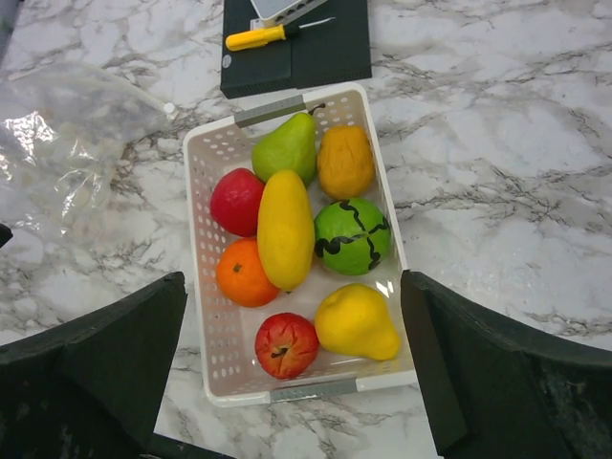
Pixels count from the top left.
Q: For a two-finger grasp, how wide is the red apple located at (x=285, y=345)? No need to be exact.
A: 63 mm
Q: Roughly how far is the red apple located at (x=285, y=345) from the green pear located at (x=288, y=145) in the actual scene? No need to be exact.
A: 206 mm
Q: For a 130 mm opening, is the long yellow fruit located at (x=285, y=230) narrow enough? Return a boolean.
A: true
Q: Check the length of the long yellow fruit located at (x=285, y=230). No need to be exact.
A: 119 mm
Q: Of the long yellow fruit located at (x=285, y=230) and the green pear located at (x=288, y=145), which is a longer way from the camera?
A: the green pear
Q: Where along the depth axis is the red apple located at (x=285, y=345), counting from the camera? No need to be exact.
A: 365 mm
